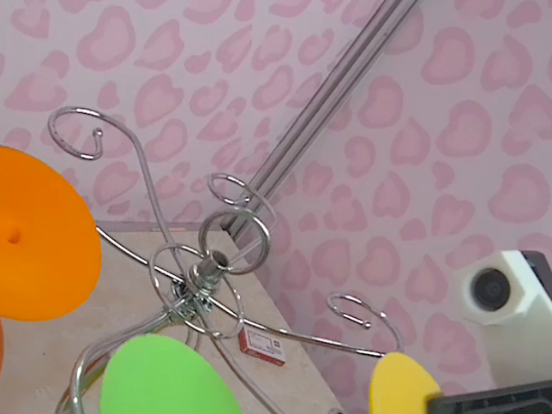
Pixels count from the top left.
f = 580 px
Question: Using depth, how far is the surface at column 393, row 46 from the surface at column 398, row 294?
Answer: Around 34.0cm

Question: What is the distance between the camera and the surface at column 141, row 28?
Answer: Around 65.8cm

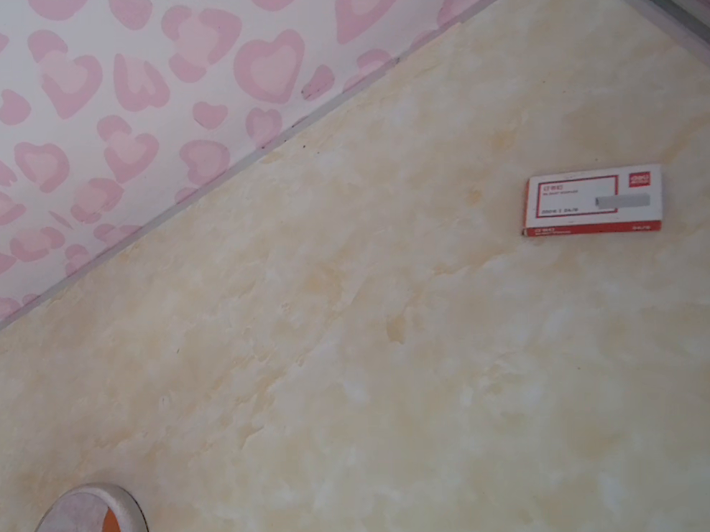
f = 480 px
Question: Using depth, how far is the surface at column 302, row 185 from the surface at column 244, row 17?
Answer: Around 15.6cm

Question: What is the distance between the camera and the surface at column 88, row 334?
Answer: Around 50.1cm

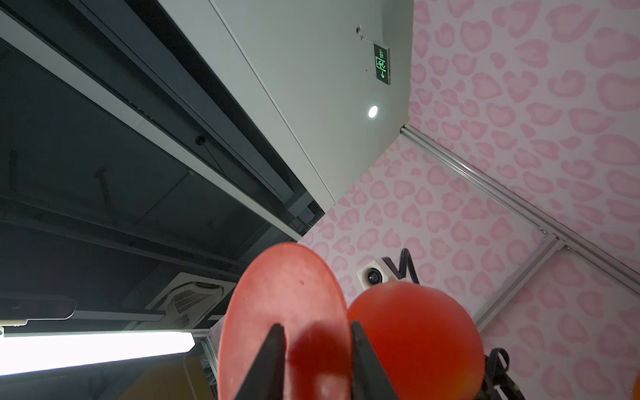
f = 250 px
Question: Using depth, how far is the surface at column 154, row 75 from the surface at column 265, row 130?
Answer: Around 83.4cm

Question: What is the distance between the camera and the surface at column 22, row 263?
Answer: Around 194.9cm

